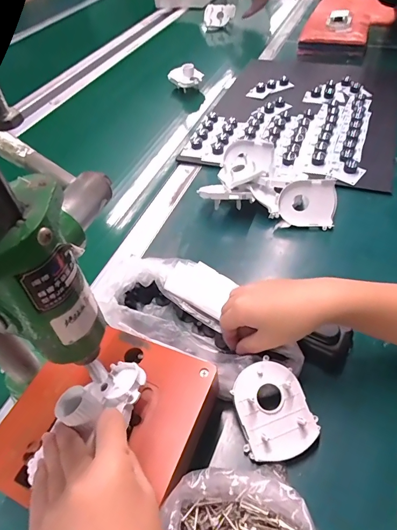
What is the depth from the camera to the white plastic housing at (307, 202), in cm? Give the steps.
Edge pixels: (278, 204), (336, 204)
Real span across the line of sight ~ 8.5 cm
Apparent span = 336 - 278 = 58 px
Focal length ~ 360 px
Distance = focal length * real span / apparent span = 360 * 8.5 / 58 = 52.8 cm
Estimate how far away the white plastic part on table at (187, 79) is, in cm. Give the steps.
Edge pixels: (175, 67), (197, 88)
Real span across the line of sight ~ 7.0 cm
Apparent span = sqrt((197 - 175)**2 + (88 - 67)**2) = 30 px
Distance = focal length * real span / apparent span = 360 * 7.0 / 30 = 84.0 cm
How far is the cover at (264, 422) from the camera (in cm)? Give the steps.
Edge pixels: (247, 366), (292, 458)
Real span across the line of sight ~ 9.5 cm
Apparent span = sqrt((292 - 247)**2 + (458 - 366)**2) = 102 px
Distance = focal length * real span / apparent span = 360 * 9.5 / 102 = 33.5 cm
